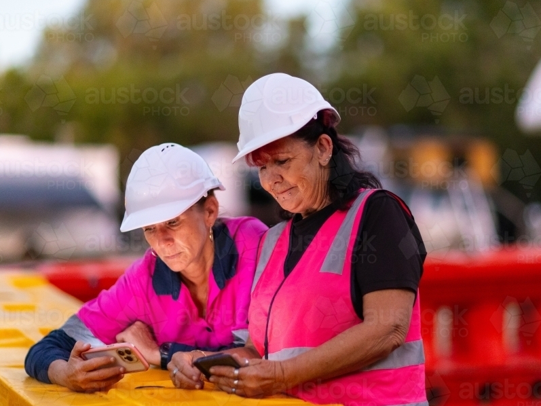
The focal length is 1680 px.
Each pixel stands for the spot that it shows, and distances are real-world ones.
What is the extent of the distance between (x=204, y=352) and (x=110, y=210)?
33.8 meters

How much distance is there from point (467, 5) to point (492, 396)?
68333 mm

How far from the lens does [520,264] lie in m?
12.9

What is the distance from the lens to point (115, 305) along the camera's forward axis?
656cm

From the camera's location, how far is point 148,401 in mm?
5171

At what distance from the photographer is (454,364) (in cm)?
1266

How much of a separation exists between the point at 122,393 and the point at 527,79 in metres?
62.0

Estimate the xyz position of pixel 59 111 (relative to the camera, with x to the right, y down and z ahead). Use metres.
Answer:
(-7.95, -3.46, 63.32)

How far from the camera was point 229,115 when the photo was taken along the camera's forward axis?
75271 millimetres

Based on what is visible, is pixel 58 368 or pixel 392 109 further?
pixel 392 109

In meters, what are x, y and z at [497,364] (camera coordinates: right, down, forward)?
(1.70, 1.21, 12.55)

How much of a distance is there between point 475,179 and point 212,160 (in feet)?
32.7

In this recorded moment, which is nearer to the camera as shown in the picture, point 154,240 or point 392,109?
point 154,240

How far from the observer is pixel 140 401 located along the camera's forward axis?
5183mm

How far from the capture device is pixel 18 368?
6489 mm

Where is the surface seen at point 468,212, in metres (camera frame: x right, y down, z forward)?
(3.96, 0.20, 33.50)

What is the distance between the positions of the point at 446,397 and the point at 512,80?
55516 millimetres

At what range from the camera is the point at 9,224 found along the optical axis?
36832 mm

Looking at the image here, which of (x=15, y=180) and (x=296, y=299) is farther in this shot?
(x=15, y=180)

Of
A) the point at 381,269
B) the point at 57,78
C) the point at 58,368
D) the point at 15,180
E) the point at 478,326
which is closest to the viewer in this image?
the point at 381,269

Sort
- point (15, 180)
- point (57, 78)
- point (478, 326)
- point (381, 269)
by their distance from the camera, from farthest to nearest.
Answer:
point (57, 78) → point (15, 180) → point (478, 326) → point (381, 269)

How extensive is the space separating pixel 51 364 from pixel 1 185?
30.9 m

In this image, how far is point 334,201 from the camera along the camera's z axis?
18.2 ft
